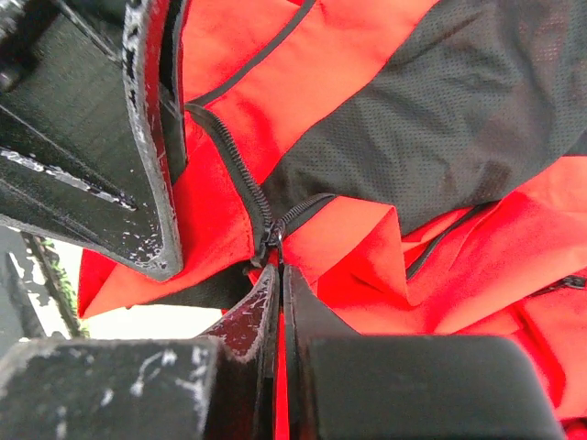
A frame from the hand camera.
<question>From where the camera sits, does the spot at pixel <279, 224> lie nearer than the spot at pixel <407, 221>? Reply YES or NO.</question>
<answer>YES.</answer>
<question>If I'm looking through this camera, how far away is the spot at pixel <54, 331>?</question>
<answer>The range from the camera to the spot at pixel <54, 331> is 8.1 in.</answer>
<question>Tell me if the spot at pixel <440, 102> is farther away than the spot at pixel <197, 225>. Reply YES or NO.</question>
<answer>YES.</answer>
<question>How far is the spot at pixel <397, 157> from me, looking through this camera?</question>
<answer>The camera sees the spot at pixel <397, 157> at a depth of 8.7 in.</answer>
